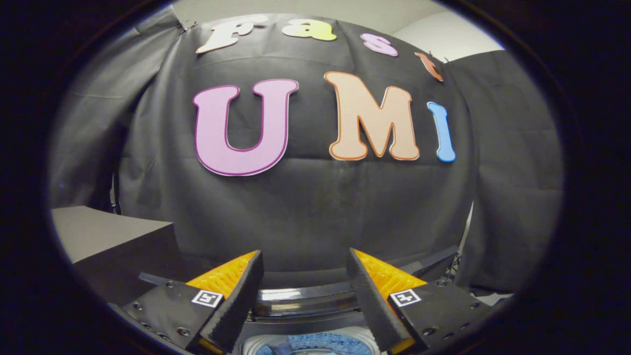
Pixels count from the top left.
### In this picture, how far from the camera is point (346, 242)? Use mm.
approx. 404 mm

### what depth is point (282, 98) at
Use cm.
approx. 38.7 cm

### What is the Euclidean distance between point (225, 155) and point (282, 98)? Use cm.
approx. 20.7 cm

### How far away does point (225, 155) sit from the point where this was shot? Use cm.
approx. 36.5 cm

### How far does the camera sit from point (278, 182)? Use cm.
approx. 38.1 cm

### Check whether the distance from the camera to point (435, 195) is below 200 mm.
no

